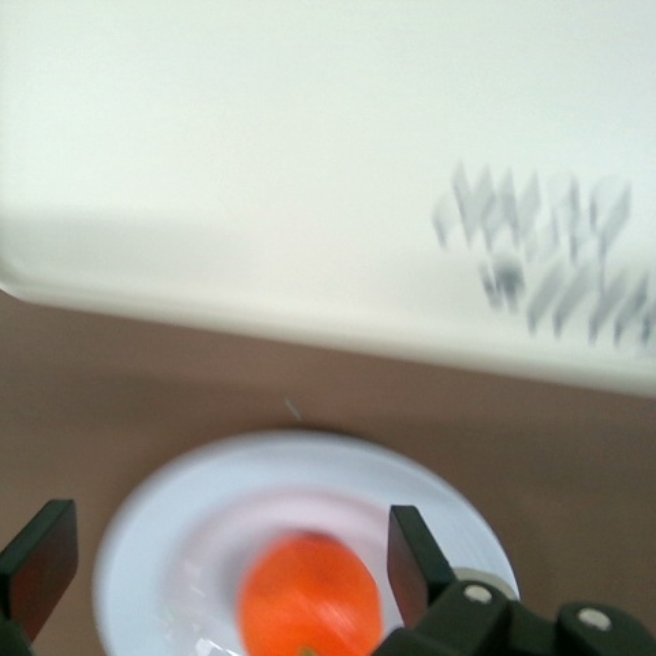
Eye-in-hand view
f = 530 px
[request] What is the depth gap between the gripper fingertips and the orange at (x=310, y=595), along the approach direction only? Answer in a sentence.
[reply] The gripper's remaining advance to be level with the orange at (x=310, y=595) is 7.9 centimeters.
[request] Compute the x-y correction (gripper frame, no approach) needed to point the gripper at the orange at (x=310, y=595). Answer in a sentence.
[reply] To center the orange at (x=310, y=595) on the tool axis, the gripper moves 3.1 centimeters to the right and 6.8 centimeters down.
